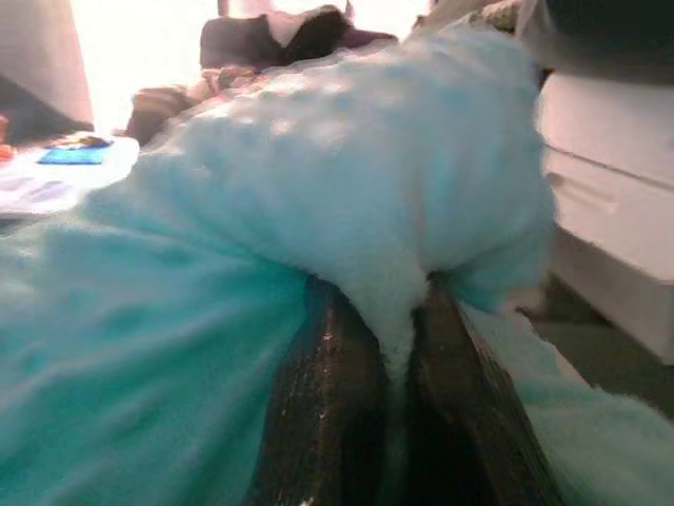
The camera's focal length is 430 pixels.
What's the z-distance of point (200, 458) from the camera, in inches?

Approx. 2.9 in.

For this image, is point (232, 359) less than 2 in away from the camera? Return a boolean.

False

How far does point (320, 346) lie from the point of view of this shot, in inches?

Approx. 2.5 in.

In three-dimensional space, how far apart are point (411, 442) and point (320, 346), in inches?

Approx. 0.8 in.

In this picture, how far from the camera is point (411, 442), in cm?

Approx. 6.4 cm.

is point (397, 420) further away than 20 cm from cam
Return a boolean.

False

